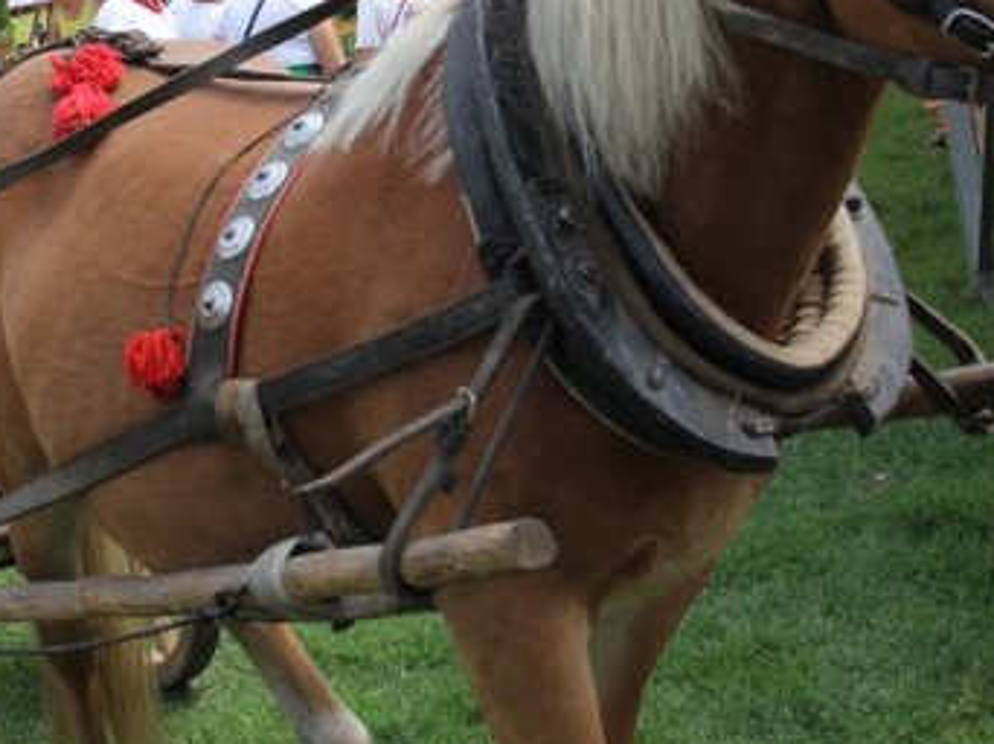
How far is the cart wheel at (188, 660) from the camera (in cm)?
437.1
